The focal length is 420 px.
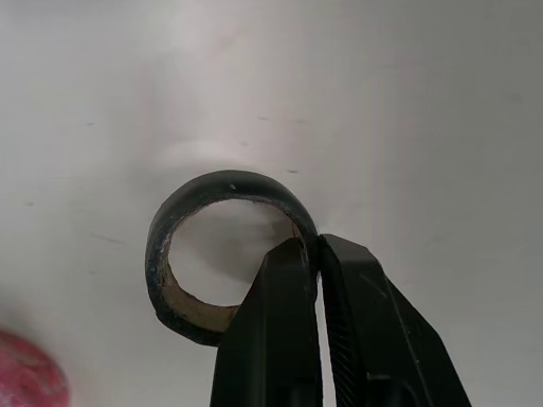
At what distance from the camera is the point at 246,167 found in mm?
99

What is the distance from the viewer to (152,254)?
0.095m

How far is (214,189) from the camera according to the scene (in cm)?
9.7

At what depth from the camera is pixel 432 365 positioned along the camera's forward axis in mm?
62

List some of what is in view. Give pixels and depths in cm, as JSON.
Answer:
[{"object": "black tape roll", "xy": [157, 272], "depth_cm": 9.5}]

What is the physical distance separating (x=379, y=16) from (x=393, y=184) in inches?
1.46

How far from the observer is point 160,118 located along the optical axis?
98 millimetres

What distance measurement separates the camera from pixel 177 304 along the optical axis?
0.102 meters

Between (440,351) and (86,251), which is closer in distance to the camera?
(440,351)

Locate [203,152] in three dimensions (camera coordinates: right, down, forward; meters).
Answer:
(-0.016, -0.012, 0.099)

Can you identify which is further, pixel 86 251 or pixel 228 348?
pixel 86 251

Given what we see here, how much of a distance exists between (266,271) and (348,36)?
0.052 meters

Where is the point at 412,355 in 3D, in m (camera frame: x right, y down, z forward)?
(0.021, 0.023, 0.063)

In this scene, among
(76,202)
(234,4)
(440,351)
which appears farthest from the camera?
(76,202)

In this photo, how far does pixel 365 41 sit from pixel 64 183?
8.2 centimetres

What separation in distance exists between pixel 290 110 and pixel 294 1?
2.2 centimetres

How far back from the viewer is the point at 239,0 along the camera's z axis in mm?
87

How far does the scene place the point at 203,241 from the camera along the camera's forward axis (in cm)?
10.7
